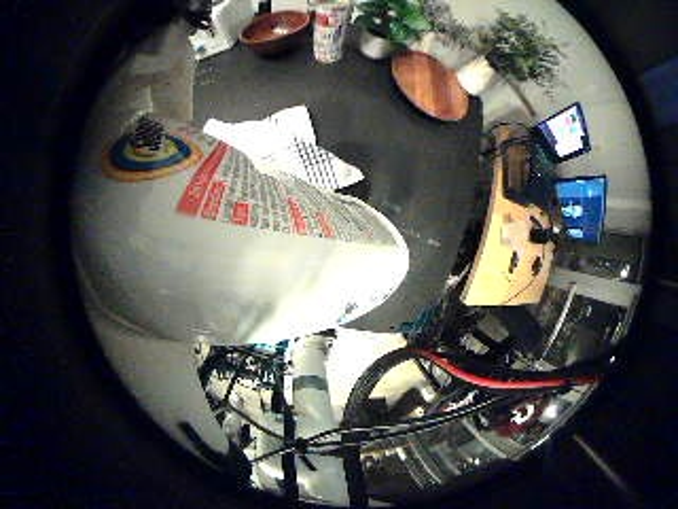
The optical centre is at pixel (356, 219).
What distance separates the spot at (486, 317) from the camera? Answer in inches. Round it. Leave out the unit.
48
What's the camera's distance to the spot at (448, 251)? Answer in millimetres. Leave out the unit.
401
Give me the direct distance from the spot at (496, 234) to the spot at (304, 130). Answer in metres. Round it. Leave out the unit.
0.69
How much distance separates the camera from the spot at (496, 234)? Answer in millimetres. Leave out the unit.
470
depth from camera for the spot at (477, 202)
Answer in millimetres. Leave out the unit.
833
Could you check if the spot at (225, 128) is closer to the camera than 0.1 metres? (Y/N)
N
